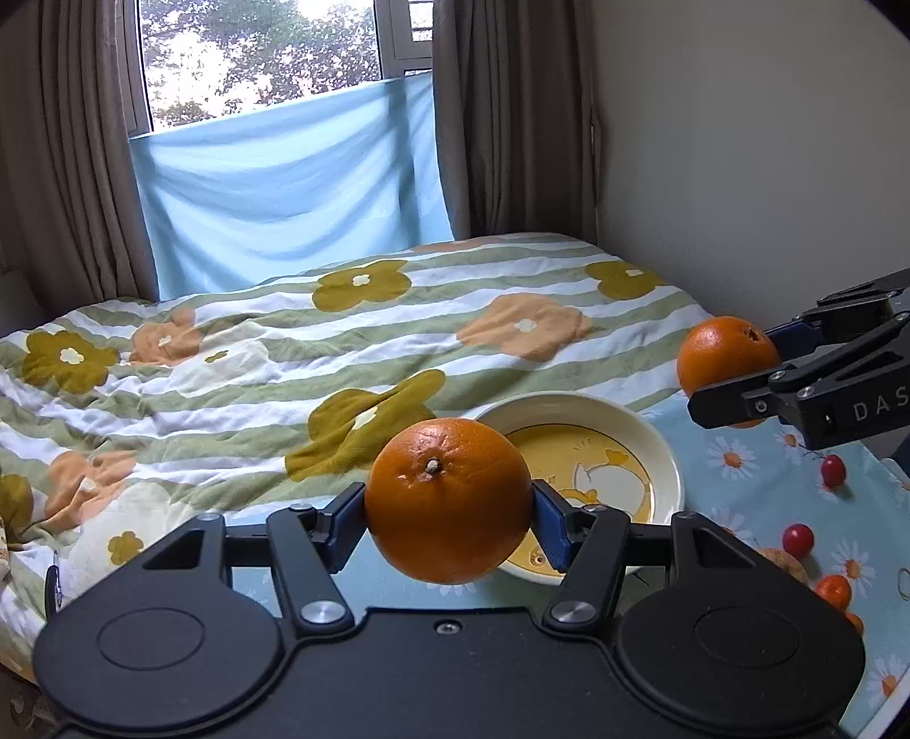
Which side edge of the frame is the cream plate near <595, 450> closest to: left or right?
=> right
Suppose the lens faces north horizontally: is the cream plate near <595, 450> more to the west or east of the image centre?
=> east
